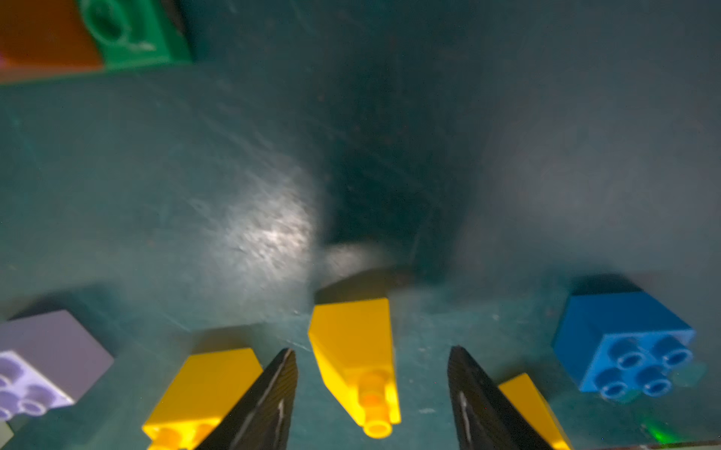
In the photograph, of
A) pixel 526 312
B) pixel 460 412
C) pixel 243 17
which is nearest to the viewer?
pixel 243 17

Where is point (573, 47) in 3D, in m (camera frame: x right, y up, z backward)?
(0.058, 0.046, -0.071)

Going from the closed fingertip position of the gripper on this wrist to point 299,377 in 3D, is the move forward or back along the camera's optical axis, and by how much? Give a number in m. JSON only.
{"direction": "forward", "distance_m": 0.036}

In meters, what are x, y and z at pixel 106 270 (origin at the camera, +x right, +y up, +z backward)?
(-0.105, -0.019, -0.103)

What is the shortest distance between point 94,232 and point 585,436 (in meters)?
0.273

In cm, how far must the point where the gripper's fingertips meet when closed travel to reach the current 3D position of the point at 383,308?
2.0

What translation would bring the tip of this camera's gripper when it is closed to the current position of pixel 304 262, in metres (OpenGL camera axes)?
(-0.025, 0.035, -0.006)

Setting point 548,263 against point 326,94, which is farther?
point 548,263

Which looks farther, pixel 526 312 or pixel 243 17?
pixel 526 312

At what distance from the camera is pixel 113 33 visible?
61mm

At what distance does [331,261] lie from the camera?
10.1 cm

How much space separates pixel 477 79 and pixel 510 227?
0.050m

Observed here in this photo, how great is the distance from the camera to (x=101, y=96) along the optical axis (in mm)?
76

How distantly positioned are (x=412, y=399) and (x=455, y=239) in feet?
0.315

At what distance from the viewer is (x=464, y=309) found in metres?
0.111

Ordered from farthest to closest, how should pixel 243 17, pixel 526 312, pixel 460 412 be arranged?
pixel 526 312
pixel 460 412
pixel 243 17

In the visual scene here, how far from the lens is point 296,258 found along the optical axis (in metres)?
0.100

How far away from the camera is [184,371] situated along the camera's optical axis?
0.370ft

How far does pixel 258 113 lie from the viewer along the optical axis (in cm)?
7.8

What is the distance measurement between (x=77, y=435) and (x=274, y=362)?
178 mm

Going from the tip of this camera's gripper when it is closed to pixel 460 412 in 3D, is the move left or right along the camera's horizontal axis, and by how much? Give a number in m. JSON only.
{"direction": "right", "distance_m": 0.033}

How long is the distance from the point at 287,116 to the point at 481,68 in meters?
0.058

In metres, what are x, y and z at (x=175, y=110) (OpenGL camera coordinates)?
(-0.058, 0.032, -0.077)

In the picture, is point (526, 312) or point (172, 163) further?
point (526, 312)

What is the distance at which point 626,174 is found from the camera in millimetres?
86

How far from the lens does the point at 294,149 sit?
0.082 m

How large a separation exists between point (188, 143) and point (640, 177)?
0.499 feet
